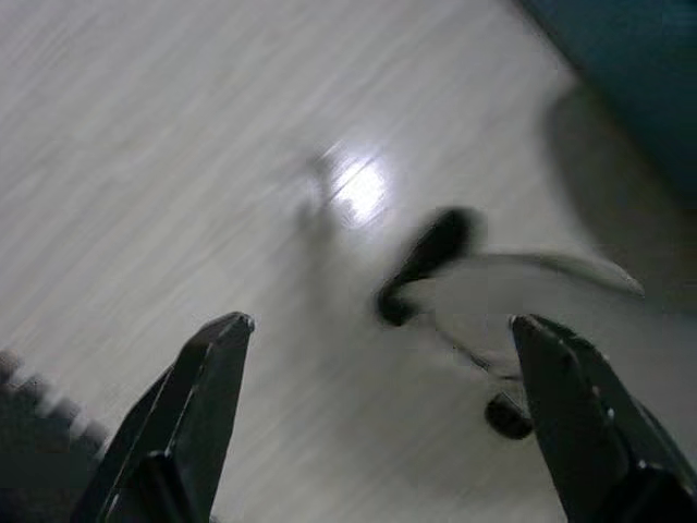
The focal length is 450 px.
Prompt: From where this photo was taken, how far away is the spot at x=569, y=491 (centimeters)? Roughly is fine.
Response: about 8 centimeters

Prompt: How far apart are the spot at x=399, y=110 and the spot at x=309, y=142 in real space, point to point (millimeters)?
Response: about 129 millimeters

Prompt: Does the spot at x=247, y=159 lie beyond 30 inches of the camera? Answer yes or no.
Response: no

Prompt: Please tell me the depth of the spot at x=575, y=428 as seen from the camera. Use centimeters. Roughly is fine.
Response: about 8 centimeters

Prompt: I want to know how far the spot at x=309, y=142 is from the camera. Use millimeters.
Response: about 604 millimeters

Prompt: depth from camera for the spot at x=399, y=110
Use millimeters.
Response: about 602 millimeters

